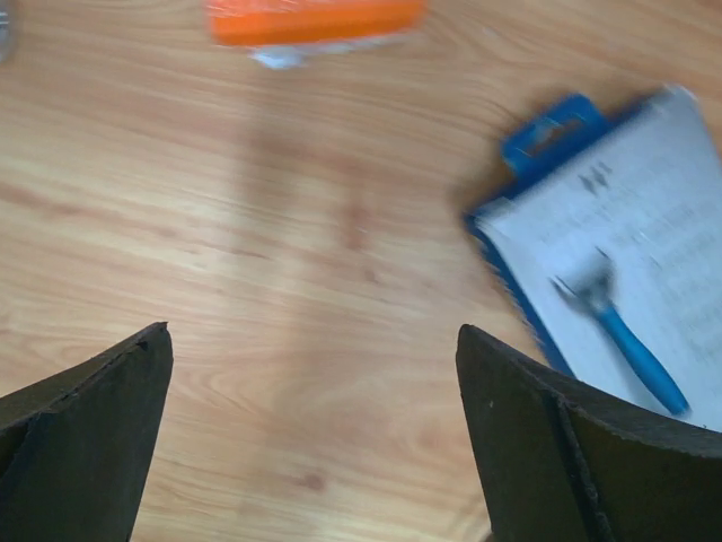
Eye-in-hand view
<question>In the image, which direction should the orange pack seen at (317,22) be nudged to increase its distance from the card pack seen at (643,293), left or right?</question>
<answer>Left.</answer>
<question>If a flashlight at the card pack seen at (643,293) were aimed straight at the orange pack seen at (317,22), which way across the photo would its beam point, right or left?</question>
<answer>Left.</answer>
<question>Which side of the photo, bottom or top, should a crop start from so that the card pack seen at (643,293) disappears before the orange pack seen at (317,22)?</question>
<answer>Bottom.</answer>
